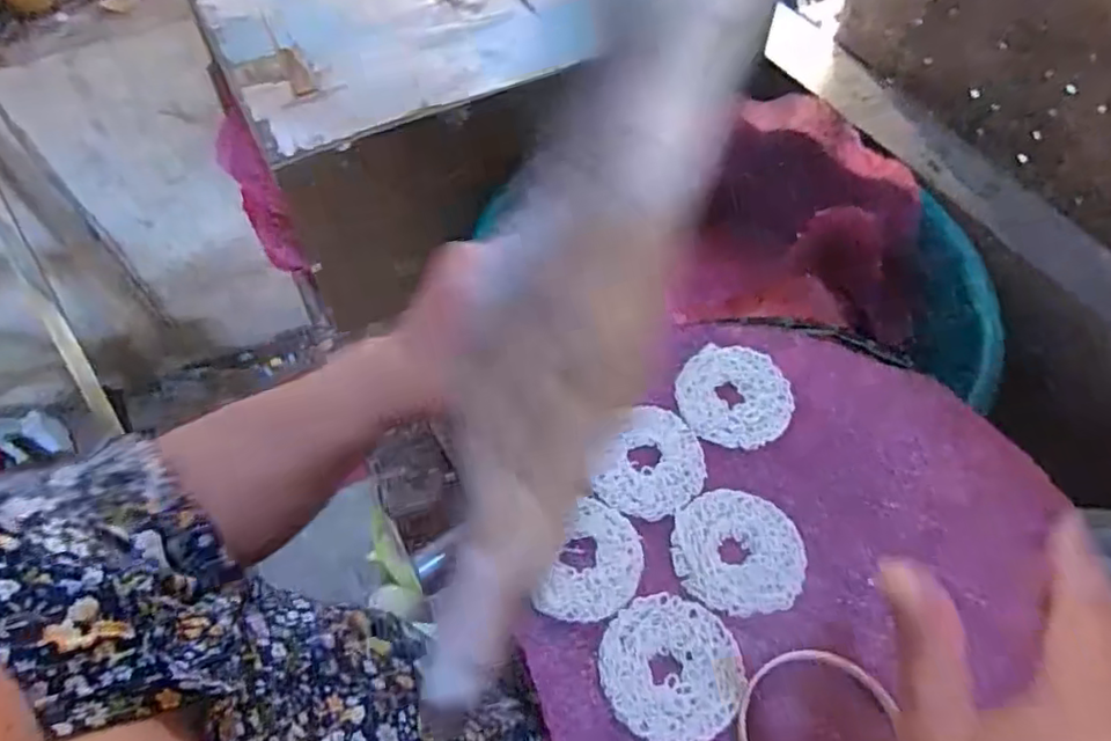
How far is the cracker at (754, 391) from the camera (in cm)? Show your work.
Edges: (674, 396), (794, 396)
Real span ≈ 8.8 cm
Apparent span = 794 - 674 = 120 px
Focal length ≈ 700 px
Depth = focal length * real span / apparent span = 700 * 8.8 / 120 = 51.3 cm
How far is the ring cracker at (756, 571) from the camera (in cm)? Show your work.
Edges: (670, 552), (806, 553)
Real span ≈ 8.6 cm
Apparent span = sqrt((806 - 670)^2 + (553 - 552)^2) = 136 px
Depth = focal length * real span / apparent span = 700 * 8.6 / 136 = 44.3 cm
